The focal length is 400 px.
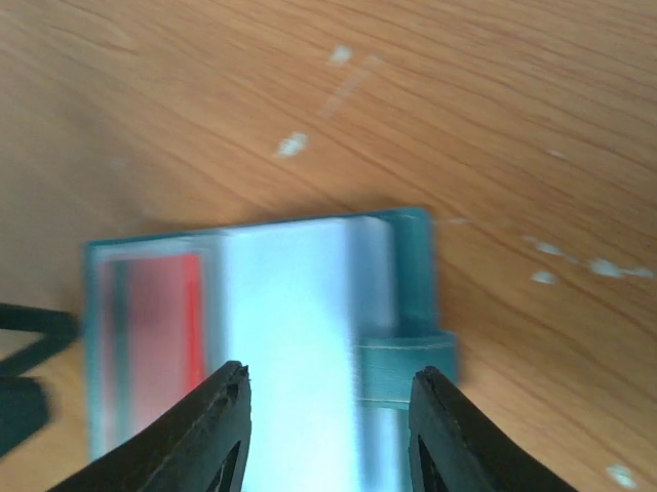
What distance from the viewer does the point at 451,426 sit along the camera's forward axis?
6.6 centimetres

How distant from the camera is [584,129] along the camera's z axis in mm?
121

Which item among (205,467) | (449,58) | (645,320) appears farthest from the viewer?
(449,58)

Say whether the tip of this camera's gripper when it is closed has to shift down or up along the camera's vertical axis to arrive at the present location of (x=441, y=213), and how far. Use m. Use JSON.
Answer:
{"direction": "up", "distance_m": 0.043}

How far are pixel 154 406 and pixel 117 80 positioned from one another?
0.503 ft

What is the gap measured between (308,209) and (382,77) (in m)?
0.055

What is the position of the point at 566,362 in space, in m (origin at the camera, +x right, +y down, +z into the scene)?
(0.072, 0.036, 0.120)

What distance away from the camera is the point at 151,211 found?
183 millimetres

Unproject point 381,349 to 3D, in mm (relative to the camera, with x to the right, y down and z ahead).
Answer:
(16, 32, 122)

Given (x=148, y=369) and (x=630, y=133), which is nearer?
(x=630, y=133)

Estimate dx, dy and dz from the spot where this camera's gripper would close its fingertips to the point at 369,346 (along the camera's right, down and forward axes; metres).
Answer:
(0.011, -0.001, 0.028)

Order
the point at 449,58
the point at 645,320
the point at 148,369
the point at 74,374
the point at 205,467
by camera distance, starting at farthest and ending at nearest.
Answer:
the point at 74,374 → the point at 148,369 → the point at 449,58 → the point at 645,320 → the point at 205,467

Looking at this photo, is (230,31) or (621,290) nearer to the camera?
(621,290)

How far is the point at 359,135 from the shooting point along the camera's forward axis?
147 mm

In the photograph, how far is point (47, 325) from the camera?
0.189 meters

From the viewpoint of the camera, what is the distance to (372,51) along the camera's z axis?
0.147 meters

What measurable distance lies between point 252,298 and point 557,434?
10.7cm

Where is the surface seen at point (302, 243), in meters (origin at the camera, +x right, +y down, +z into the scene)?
(-0.009, 0.000, 0.137)

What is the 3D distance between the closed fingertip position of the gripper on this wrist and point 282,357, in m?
0.045

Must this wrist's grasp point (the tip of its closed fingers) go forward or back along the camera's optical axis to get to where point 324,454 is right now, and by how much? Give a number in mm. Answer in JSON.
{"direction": "forward", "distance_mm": 30}

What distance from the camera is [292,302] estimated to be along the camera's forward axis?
0.137m

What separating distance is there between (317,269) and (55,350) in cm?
14.8

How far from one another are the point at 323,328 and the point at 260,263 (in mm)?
33

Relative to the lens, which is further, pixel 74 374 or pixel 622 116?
pixel 74 374

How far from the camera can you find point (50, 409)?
12.8 centimetres

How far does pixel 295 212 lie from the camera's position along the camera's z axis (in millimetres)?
156

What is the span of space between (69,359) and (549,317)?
0.214m
